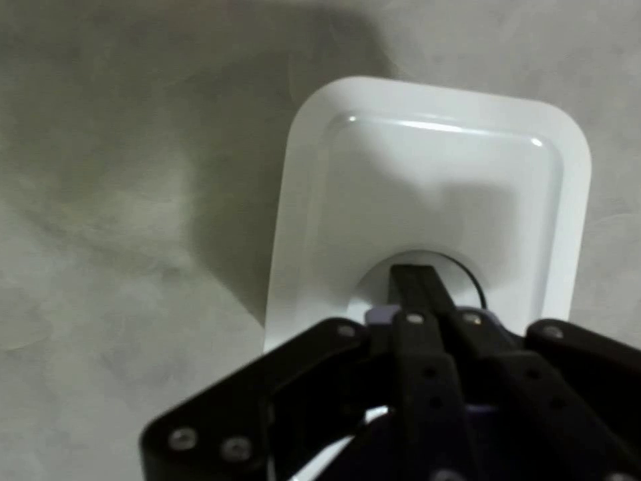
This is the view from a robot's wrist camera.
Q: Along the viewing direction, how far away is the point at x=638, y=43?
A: Depth: 324 millimetres.
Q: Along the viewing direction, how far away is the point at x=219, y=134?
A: Depth: 318 millimetres.
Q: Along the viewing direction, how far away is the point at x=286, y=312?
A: Depth: 166 millimetres.
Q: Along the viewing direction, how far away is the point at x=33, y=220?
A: Depth: 320 millimetres.
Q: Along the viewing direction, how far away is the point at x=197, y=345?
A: Depth: 338 millimetres.
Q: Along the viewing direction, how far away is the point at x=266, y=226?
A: Depth: 328 millimetres.
